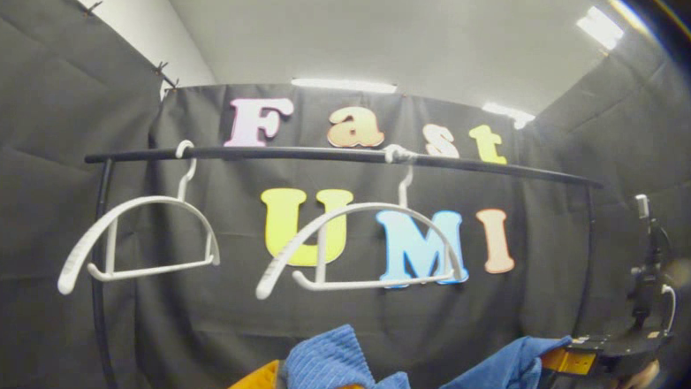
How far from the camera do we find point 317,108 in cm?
124.1

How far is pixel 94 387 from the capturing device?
0.40 m

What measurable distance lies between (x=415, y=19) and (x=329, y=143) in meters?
1.80

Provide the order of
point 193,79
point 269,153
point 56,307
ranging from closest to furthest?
point 269,153 → point 56,307 → point 193,79

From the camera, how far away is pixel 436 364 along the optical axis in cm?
79.0

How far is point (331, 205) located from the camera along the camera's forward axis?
1036 mm

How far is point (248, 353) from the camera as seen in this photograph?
0.72 m

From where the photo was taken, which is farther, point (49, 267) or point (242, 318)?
point (242, 318)

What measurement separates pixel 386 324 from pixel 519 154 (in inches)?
45.90

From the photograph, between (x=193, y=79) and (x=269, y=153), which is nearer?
(x=269, y=153)

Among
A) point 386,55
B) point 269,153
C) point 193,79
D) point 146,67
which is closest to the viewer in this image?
point 269,153

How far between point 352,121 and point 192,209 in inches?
38.43

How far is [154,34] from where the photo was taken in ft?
4.32

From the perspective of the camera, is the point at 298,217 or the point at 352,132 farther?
the point at 352,132

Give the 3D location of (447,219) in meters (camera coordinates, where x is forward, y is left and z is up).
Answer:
(1.040, -0.398, -0.102)

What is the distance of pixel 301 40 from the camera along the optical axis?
227.5cm

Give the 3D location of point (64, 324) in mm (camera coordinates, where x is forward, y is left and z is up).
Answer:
(417, 787, -426)

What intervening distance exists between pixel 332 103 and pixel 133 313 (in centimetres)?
129.7

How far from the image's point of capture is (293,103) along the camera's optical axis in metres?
1.23

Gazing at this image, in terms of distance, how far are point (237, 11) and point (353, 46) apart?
113.0 cm

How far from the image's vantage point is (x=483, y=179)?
1181 millimetres

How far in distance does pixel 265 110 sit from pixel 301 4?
1448mm

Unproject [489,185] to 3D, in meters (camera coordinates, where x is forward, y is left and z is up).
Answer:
(1.171, -0.664, 0.059)
